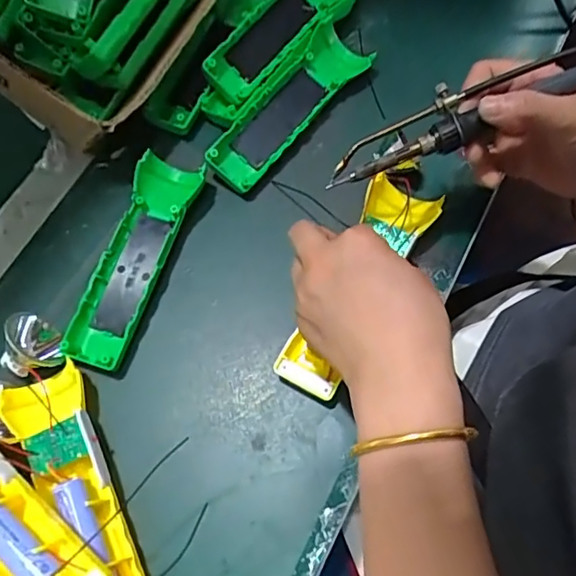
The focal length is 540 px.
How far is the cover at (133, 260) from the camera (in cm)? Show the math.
Edges: (173, 167), (88, 366)
Actual size ≈ 15.9 cm
Size in pixels = √((173 − 88)² + (366 − 167)²) = 216 px
Depth = focal length × actual size / size in pixels = 540 × 15.9 / 216 = 39.8 cm
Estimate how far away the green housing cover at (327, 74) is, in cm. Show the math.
Edges: (344, 44), (217, 176)
Actual size ≈ 14.8 cm
Size in pixels = √((344 − 217)² + (176 − 44)²) = 183 px
Depth = focal length × actual size / size in pixels = 540 × 14.8 / 183 = 43.7 cm
